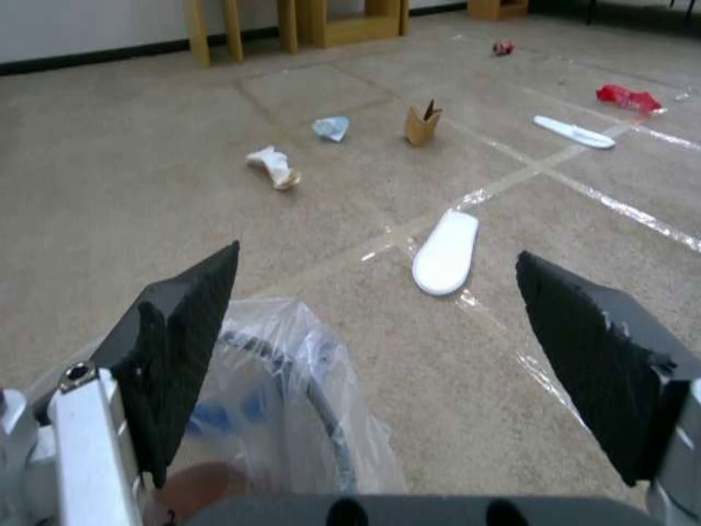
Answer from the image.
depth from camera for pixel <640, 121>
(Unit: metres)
1.342

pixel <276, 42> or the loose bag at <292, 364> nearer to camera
loose bag at <292, 364>

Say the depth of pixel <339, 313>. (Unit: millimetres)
675

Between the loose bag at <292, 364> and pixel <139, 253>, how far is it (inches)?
28.5

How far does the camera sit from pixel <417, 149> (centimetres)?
117.2

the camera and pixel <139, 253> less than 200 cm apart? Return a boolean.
true

